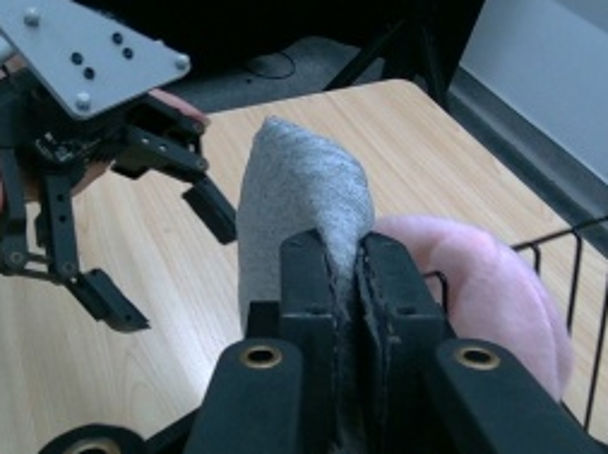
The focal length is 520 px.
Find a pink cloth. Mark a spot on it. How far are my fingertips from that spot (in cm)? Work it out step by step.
Where the fingertips would meet: at (335, 280), depth ≈ 11.2 cm
Pink cloth: at (503, 308), depth ≈ 25.1 cm
Forward = object depth - fingertip depth = 25.1 - 11.2 = 13.9 cm
Right of the fingertips ≈ 9.2 cm
Down from the fingertips ≈ 2.4 cm
Straight-line distance = sqrt(forward^2 + right^2 + down^2) = sqrt(13.9^2 + 9.2^2 + 2.4^2) = 16.8 cm
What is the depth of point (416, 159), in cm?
61.4
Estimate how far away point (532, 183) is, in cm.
158.1
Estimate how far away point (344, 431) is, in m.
0.093
